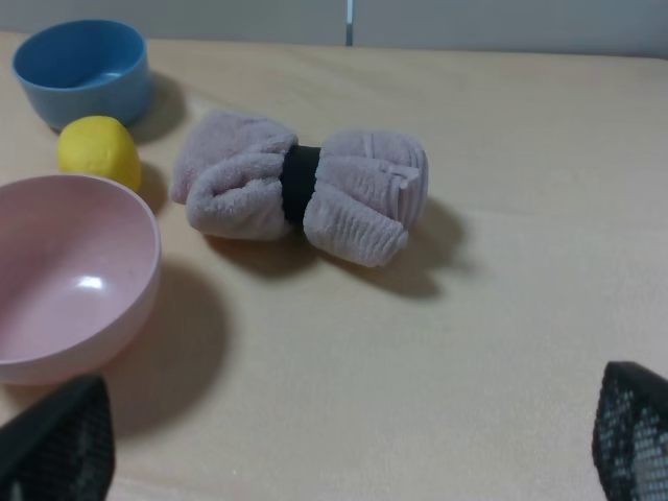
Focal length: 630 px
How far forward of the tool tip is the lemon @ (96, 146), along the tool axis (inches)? 15 inches.
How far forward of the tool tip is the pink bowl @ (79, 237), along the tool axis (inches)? 13 inches.
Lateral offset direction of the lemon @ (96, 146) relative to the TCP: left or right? Left.
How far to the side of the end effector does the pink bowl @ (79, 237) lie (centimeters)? Left by 18 centimeters.
